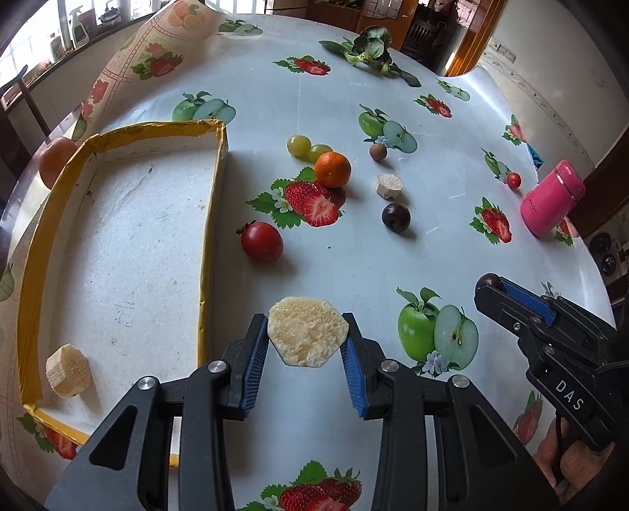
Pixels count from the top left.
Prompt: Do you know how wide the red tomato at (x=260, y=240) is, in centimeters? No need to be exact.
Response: 3 cm

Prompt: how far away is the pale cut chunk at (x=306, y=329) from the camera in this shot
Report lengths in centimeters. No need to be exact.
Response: 10 cm

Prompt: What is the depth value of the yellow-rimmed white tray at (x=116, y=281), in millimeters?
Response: 165 mm

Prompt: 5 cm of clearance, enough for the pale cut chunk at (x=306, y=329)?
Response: Yes

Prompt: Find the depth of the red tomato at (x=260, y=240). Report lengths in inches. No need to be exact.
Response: 7 in

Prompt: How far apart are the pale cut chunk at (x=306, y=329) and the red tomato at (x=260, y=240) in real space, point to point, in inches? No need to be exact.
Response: 4 in

